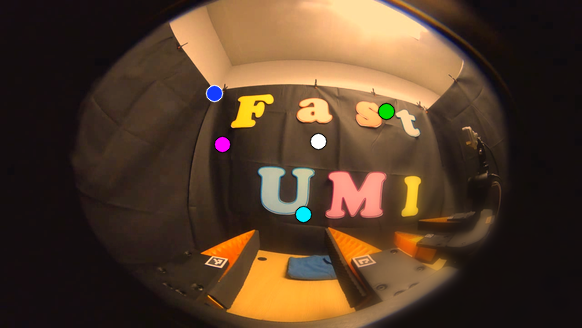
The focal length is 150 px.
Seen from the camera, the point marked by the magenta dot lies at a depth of 87 centimeters.
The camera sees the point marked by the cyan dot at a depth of 75 centimeters.
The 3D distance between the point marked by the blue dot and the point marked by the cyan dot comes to 121 centimeters.
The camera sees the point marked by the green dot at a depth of 79 centimeters.
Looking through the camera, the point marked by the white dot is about 80 centimeters away.
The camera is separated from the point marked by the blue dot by 92 centimeters.
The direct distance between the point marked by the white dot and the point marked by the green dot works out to 58 centimeters.
